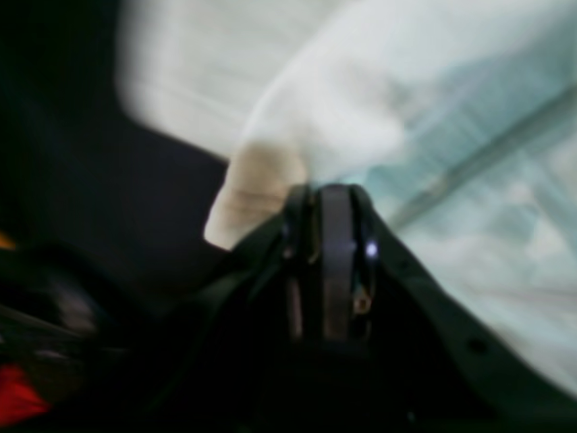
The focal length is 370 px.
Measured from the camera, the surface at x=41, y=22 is 16.0cm away.
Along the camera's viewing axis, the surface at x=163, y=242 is 24.3cm out.
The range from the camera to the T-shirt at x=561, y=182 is 9.8cm.
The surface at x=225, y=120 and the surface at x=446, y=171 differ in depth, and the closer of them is the surface at x=446, y=171.
